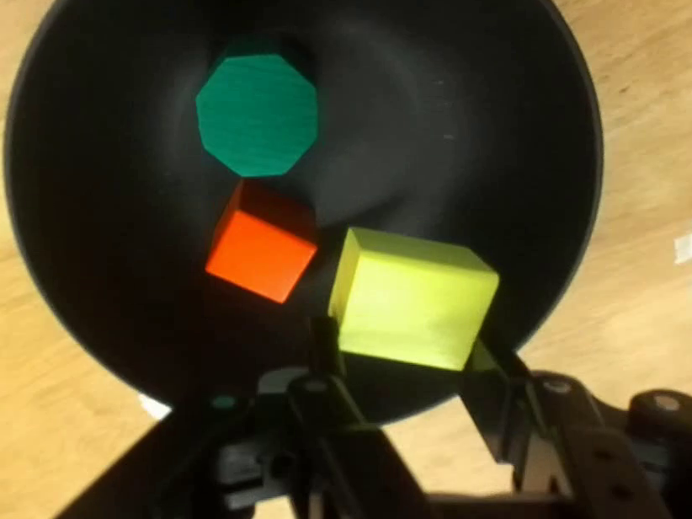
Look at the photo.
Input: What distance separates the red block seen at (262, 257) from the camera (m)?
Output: approx. 0.221 m
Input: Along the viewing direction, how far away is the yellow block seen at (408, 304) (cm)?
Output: approx. 15.3 cm
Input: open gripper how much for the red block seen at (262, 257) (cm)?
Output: approx. 3.5 cm
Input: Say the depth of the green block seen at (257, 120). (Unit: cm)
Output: approx. 18.9 cm
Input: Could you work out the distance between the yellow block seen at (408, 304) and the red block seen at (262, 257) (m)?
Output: approx. 0.080 m
